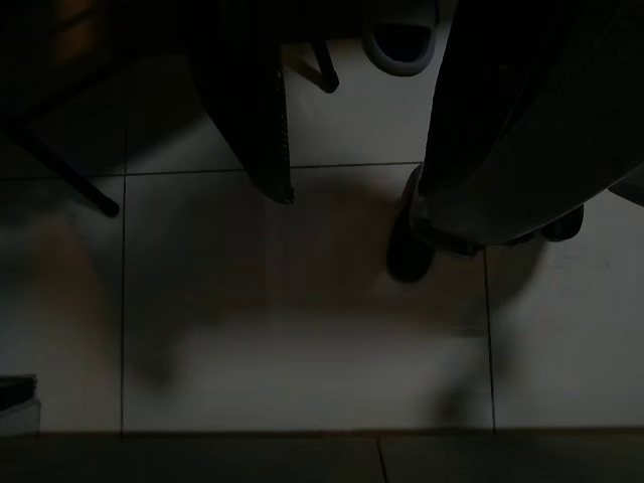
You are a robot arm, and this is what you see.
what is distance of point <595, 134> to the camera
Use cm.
6.9 cm
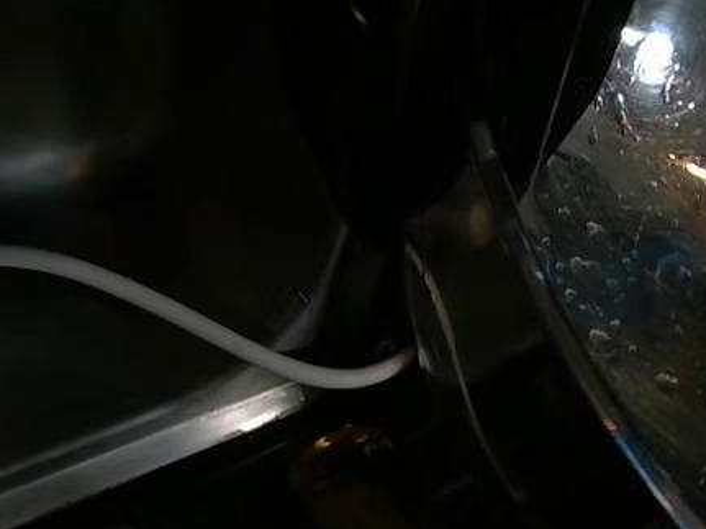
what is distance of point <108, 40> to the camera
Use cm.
36.4 cm
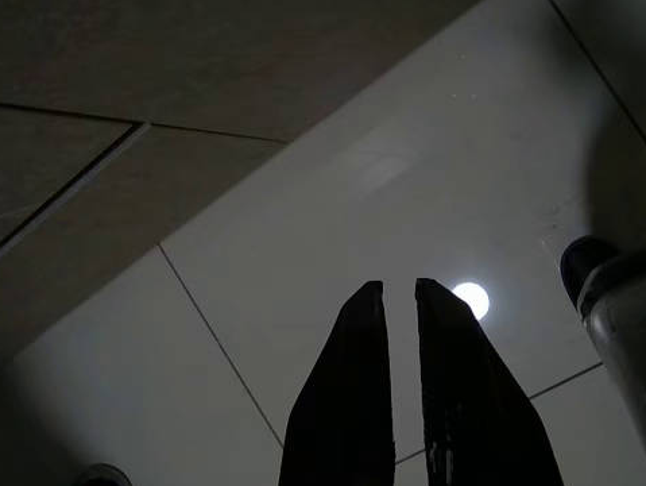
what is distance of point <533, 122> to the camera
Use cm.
57.8 cm
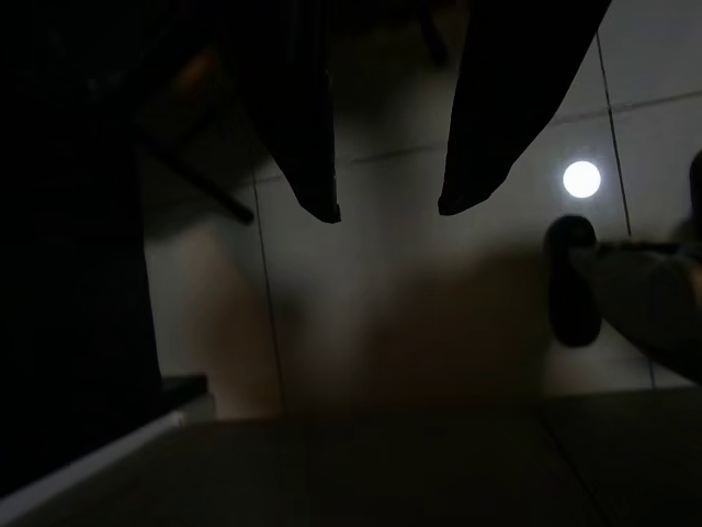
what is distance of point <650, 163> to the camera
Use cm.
58.3 cm
